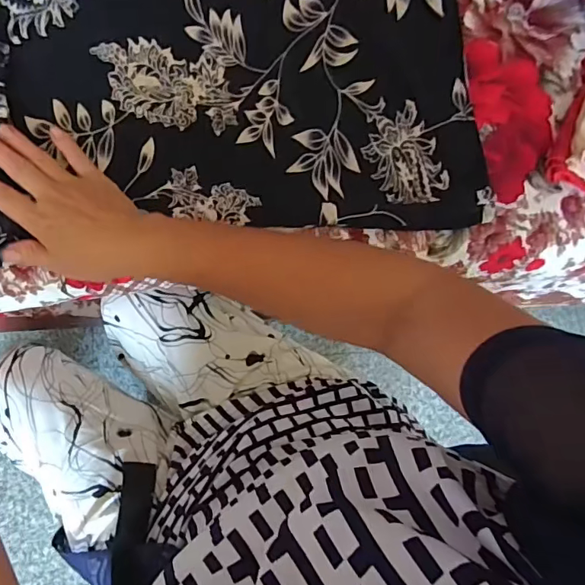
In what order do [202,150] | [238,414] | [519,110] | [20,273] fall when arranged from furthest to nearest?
[519,110]
[238,414]
[202,150]
[20,273]

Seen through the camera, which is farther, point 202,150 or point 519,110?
point 519,110

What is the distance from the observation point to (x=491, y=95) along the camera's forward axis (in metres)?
0.523

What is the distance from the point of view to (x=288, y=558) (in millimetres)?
237

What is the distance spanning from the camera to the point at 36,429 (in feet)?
1.364

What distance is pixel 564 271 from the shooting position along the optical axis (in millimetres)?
546

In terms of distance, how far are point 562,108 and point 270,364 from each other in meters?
0.384

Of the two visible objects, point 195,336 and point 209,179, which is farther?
point 195,336

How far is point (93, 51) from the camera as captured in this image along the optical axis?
41.5cm

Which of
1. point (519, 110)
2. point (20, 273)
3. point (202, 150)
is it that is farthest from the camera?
point (519, 110)

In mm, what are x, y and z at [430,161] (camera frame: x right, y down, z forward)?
(124, -121, 492)

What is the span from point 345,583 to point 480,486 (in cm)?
9.2

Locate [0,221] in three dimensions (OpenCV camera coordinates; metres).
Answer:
(-0.236, -0.057, 0.361)

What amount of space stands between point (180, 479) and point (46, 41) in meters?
0.411

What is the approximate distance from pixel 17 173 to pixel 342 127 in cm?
28.7

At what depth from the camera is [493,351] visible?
257 millimetres

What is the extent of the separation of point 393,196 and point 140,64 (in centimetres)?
25.6

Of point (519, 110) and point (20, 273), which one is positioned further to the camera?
point (519, 110)

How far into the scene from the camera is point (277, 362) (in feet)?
1.619

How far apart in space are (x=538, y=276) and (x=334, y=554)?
1.359 ft

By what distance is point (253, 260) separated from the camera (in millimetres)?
345

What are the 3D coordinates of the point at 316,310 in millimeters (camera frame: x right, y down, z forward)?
(14, 14, 344)

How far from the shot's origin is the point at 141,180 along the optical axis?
409 mm
